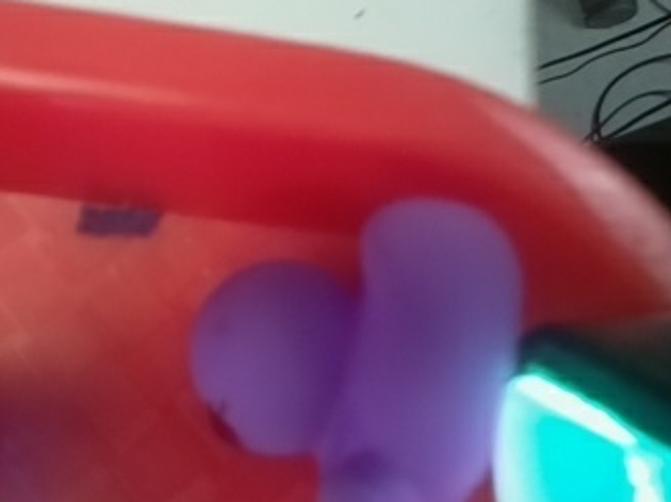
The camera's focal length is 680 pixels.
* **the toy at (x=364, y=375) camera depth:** 6 centimeters
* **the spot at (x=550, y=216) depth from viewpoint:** 8 centimeters
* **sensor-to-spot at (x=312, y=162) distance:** 7 centimeters
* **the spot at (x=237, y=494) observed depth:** 8 centimeters
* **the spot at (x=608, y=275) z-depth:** 8 centimeters
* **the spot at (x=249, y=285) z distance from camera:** 7 centimeters
